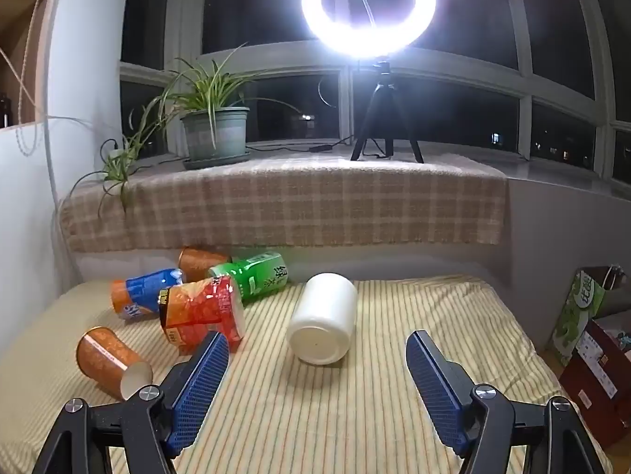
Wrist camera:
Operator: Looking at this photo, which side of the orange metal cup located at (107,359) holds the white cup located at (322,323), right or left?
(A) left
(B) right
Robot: (B) right
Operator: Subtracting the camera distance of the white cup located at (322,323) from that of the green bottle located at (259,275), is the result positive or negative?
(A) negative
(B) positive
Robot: (B) positive
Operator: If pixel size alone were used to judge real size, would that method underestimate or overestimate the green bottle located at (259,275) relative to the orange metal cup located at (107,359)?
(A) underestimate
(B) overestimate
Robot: (A) underestimate
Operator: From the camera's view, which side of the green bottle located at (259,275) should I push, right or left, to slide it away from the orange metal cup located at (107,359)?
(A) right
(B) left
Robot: (B) left
